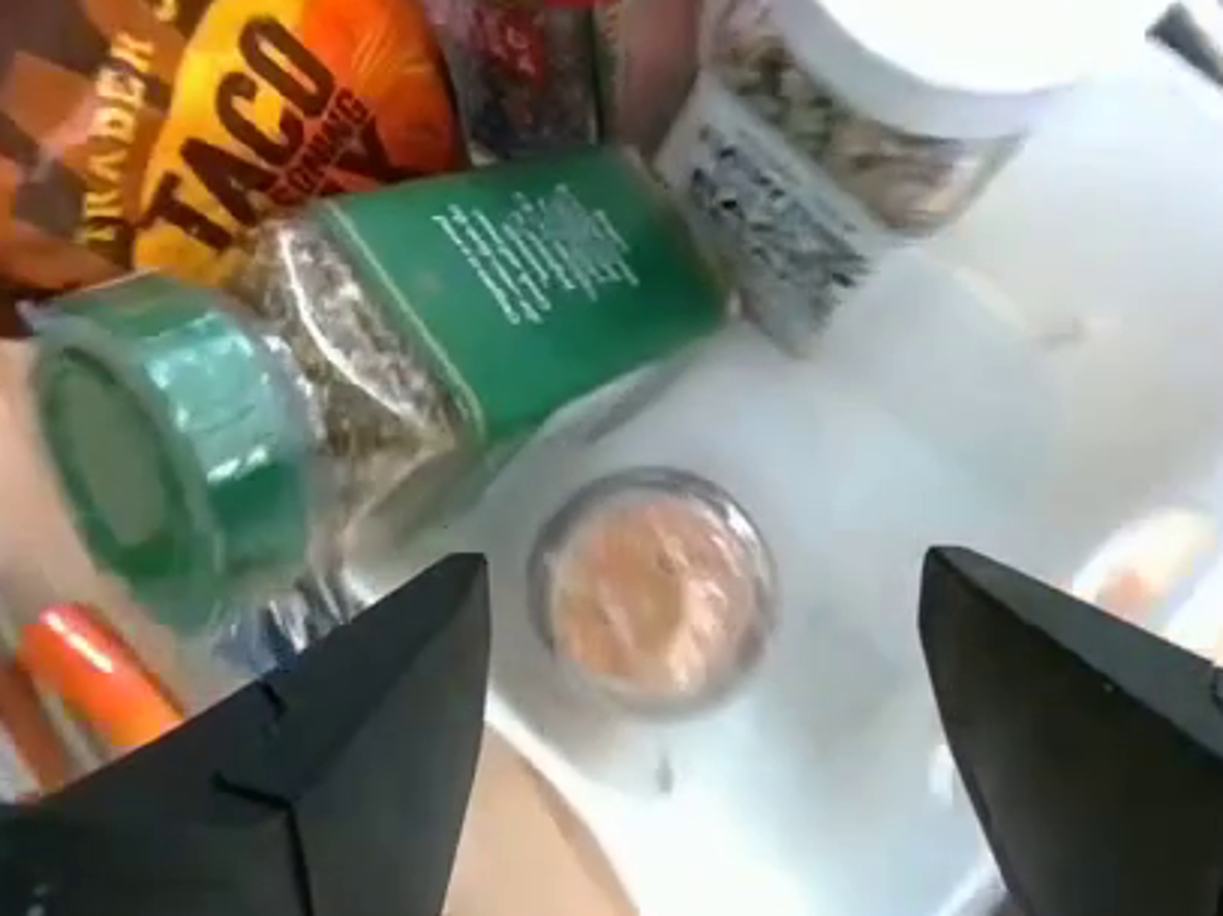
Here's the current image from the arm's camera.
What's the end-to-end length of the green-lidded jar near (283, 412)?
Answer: Estimated 9.8 cm.
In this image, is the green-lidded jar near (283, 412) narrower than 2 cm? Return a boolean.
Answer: False
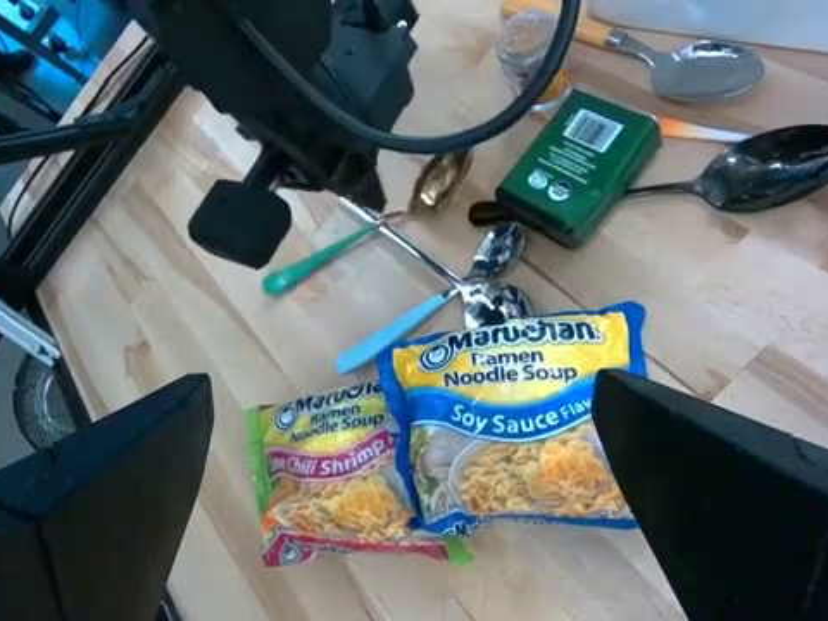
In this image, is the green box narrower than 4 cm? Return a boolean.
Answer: False
